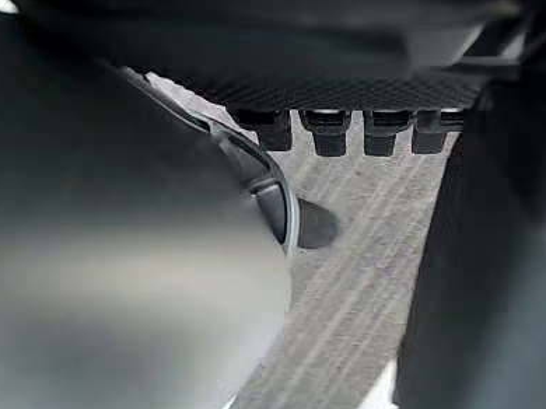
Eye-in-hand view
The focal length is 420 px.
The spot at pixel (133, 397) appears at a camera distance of 7.4 centimeters.
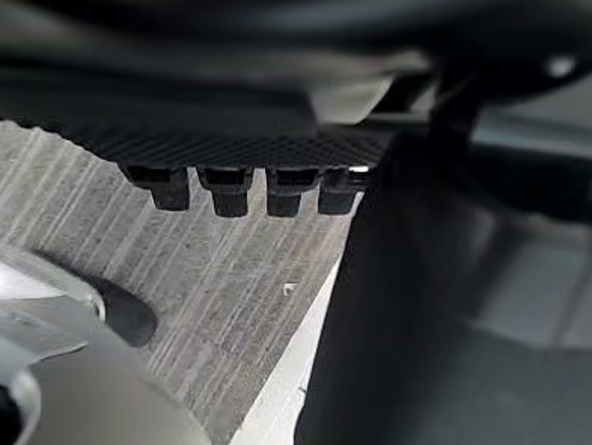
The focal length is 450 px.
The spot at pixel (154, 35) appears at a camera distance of 5.0 centimeters.
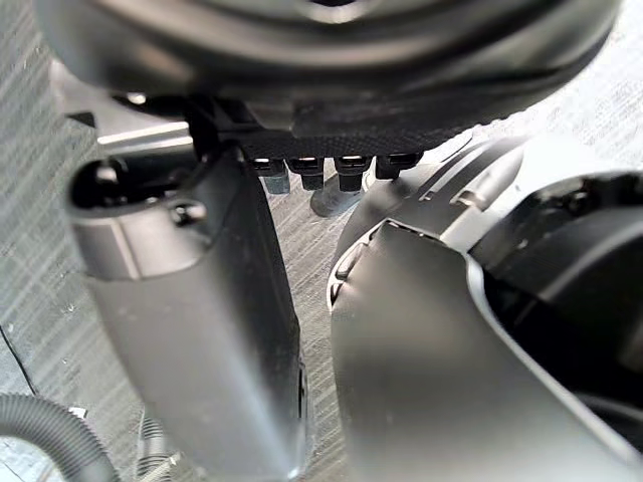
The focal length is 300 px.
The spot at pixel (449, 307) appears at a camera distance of 7.6 centimeters.
